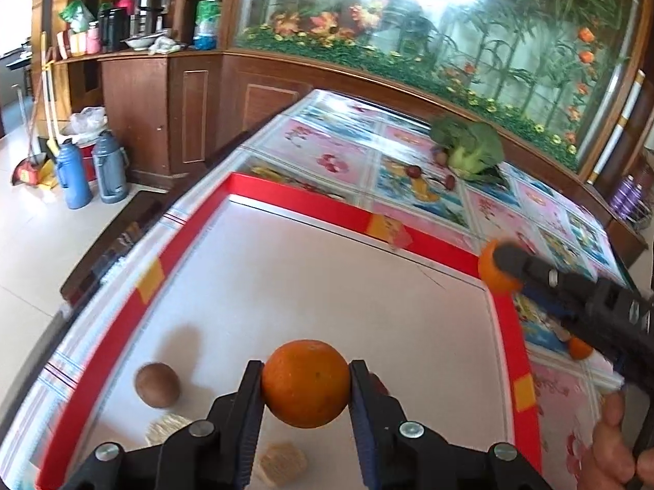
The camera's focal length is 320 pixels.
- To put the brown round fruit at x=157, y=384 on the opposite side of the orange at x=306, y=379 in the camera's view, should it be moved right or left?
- right
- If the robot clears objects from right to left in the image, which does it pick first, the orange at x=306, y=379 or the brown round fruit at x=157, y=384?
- the orange
